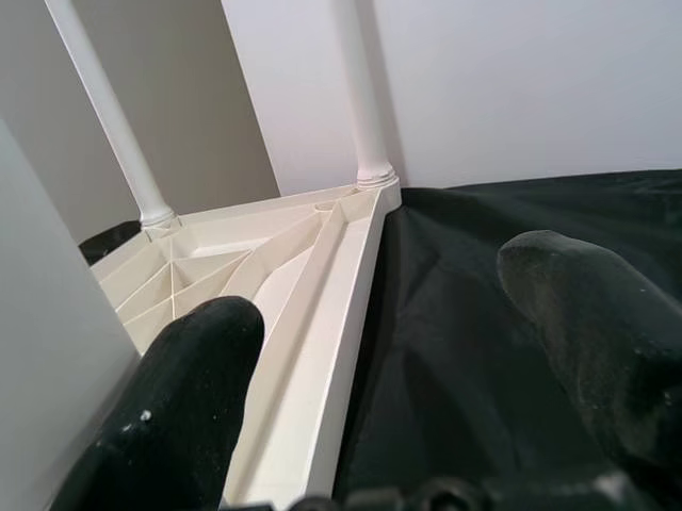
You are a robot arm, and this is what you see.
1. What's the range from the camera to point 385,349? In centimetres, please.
33.4
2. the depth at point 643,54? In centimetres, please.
42.5
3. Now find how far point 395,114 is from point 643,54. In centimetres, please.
25.9
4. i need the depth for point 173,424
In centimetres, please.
6.4
